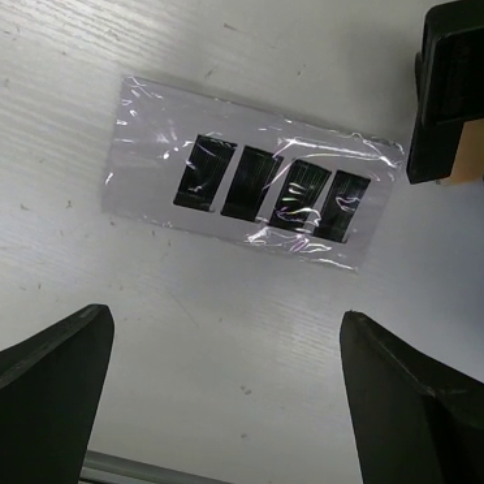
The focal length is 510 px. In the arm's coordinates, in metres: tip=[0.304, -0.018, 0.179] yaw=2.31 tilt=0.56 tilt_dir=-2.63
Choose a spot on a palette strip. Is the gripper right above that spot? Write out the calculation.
Palette strip: pixel (254, 189)
Spot straight below the gripper: (196, 199)
Error right in the image ≈ 0.035 m
Error up in the image ≈ 0.006 m
Image right, in the arm's axes = (cos(yaw), sin(yaw)) = (cos(2.31), sin(2.31)) = (-0.674, 0.739)
Image up, in the arm's axes = (-sin(yaw), cos(yaw)) = (-0.739, -0.674)
Move = error right · image right + error up · image up = 0.035 · (-0.674, 0.739) + 0.006 · (-0.739, -0.674) = (-0.028, 0.022) m
New position = tip + move = (0.304, -0.018) + (-0.028, 0.022) = (0.276, 0.004) m
Distance to move = √((-0.028)² + 0.022²) = 0.036 m
Lined up (within 0.02 m)? 0.036 ≥ 0.02, so no
